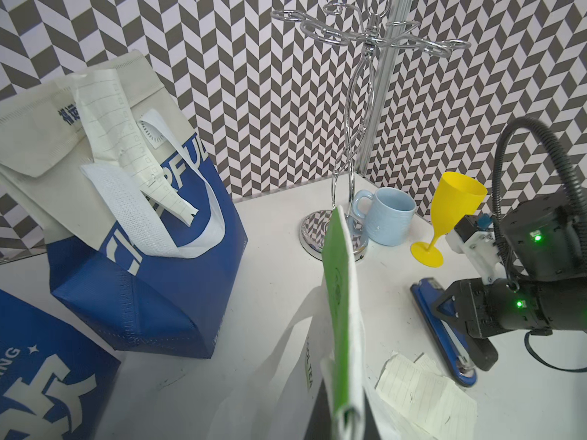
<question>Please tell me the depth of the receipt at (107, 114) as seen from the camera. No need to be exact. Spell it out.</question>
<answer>nine inches</answer>
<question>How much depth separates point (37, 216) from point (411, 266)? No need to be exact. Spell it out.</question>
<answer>eleven inches</answer>
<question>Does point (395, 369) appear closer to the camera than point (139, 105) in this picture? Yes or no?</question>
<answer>no</answer>
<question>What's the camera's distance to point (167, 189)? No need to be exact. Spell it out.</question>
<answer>eleven inches</answer>
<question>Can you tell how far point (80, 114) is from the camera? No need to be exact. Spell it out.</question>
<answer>eight inches</answer>
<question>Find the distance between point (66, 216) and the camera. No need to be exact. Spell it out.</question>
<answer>eight inches</answer>
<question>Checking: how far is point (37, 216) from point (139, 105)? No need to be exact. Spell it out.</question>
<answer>five inches</answer>
